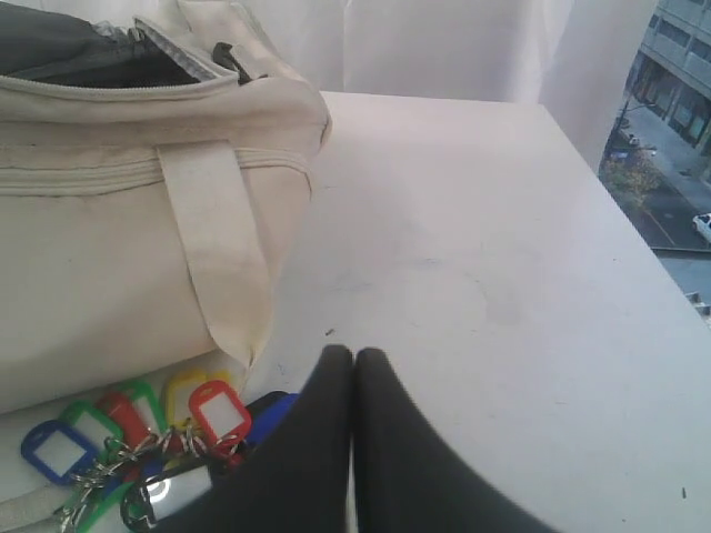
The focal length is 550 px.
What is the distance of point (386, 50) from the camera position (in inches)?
29.84

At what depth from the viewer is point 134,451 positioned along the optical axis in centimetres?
26.1

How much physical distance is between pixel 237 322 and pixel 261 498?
238 mm

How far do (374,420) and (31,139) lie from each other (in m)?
0.266

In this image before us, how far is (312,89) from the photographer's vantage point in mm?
351

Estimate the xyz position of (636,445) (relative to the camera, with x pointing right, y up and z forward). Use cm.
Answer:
(15.4, -11.0, 30.3)

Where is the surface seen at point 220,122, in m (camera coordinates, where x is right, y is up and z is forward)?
(-0.074, 0.067, 0.305)

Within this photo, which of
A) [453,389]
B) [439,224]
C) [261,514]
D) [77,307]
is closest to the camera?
[261,514]

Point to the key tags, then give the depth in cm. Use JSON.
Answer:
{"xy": [132, 428], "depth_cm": 27.4}

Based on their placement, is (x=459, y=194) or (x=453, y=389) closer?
(x=453, y=389)

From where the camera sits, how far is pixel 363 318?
0.370 m

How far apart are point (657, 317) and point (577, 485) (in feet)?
0.546

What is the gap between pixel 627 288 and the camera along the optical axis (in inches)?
16.40

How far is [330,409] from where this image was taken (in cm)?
8.9

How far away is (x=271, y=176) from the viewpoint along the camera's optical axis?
0.303 m

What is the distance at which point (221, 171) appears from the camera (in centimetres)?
29.3

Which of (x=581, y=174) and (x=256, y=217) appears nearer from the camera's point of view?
(x=256, y=217)

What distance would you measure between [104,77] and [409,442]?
454 millimetres
